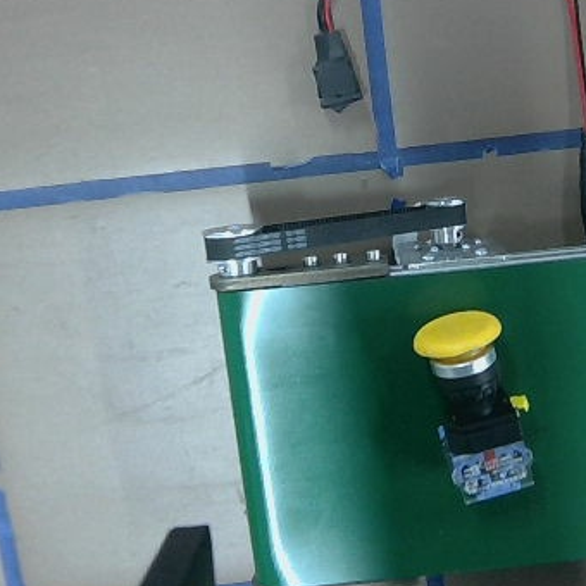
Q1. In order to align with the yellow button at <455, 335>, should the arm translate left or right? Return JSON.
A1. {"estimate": "right"}

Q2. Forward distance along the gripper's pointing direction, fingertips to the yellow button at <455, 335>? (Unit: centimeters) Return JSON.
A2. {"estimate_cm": 19.5}

